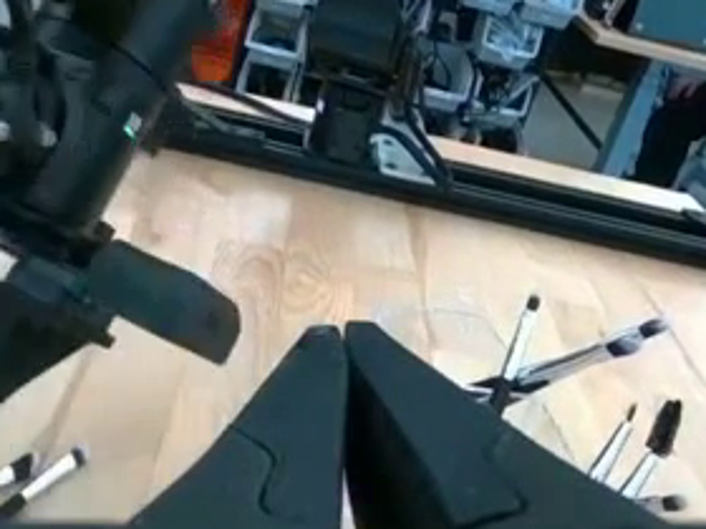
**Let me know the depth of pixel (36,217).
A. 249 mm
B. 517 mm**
A. 249 mm

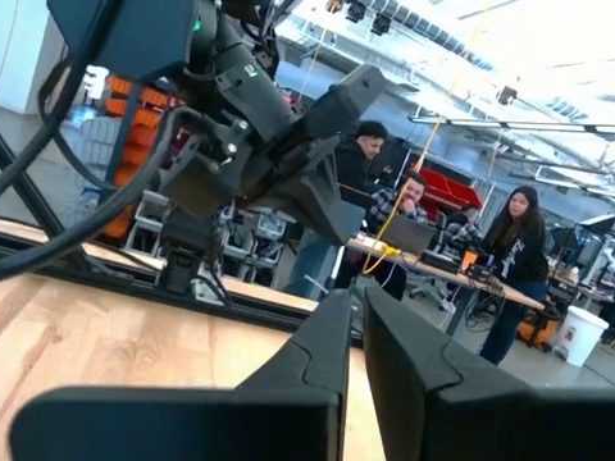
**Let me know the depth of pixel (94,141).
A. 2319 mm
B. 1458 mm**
A. 2319 mm

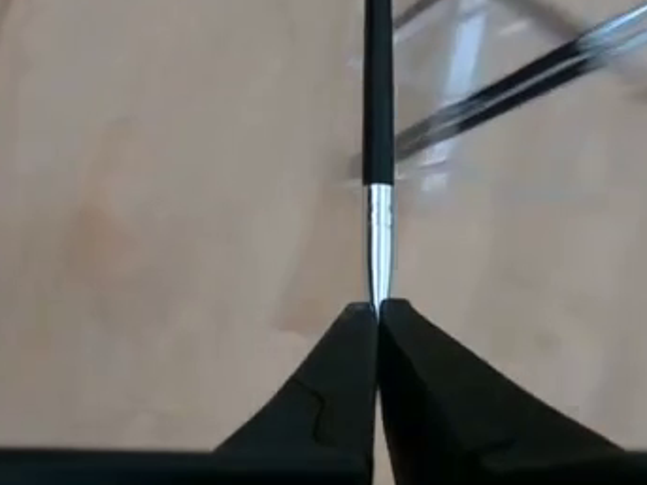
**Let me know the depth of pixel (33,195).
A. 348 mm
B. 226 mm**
B. 226 mm

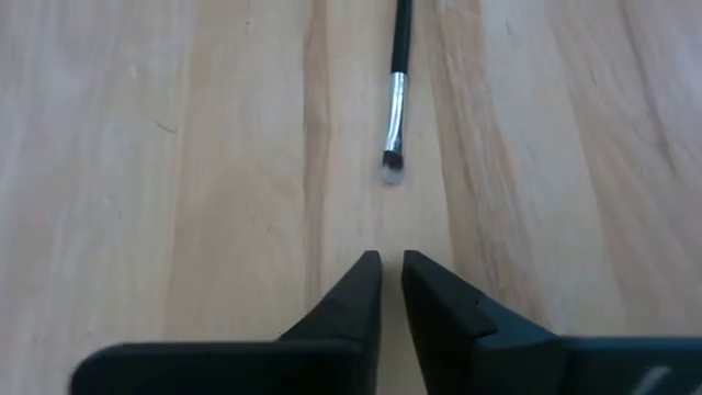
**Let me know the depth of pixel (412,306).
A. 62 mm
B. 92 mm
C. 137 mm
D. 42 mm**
B. 92 mm

